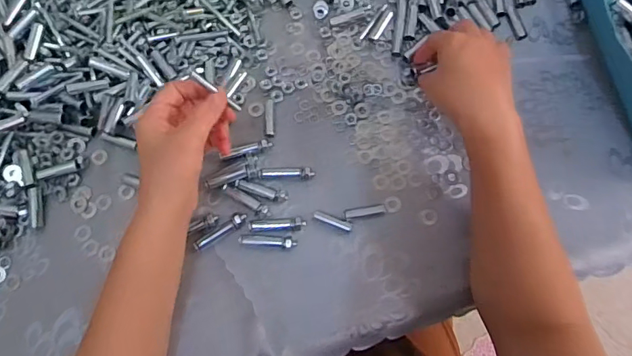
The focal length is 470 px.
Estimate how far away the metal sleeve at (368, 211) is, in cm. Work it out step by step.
Opposite edges: (344, 215), (386, 208)
Physical span: about 4.2 cm
Apparent span = sqrt((386 - 344)^2 + (215 - 208)^2) = 43 px
Depth = focal length * physical span / apparent span = 470 * 4.2 / 43 = 45.9 cm
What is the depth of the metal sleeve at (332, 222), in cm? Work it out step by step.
Opposite edges: (313, 213), (352, 229)
Physical span: about 4.0 cm
Apparent span = sqrt((352 - 313)^2 + (229 - 213)^2) = 42 px
Depth = focal length * physical span / apparent span = 470 * 4.0 / 42 = 44.8 cm
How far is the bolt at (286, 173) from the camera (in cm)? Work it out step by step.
Opposite edges: (257, 173), (314, 173)
Physical span: about 5.7 cm
Apparent span = 314 - 257 = 57 px
Depth = focal length * physical span / apparent span = 470 * 5.7 / 57 = 47.0 cm
